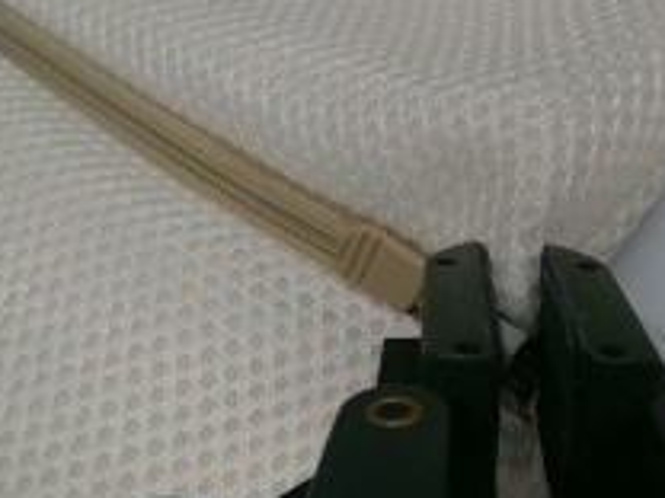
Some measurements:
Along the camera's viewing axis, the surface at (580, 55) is 121 millimetres out.
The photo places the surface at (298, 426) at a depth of 108 millimetres.
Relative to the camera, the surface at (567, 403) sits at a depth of 75 millimetres.
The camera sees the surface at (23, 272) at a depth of 155 millimetres.
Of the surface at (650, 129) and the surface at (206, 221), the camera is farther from the surface at (206, 221).
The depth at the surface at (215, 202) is 152 millimetres.
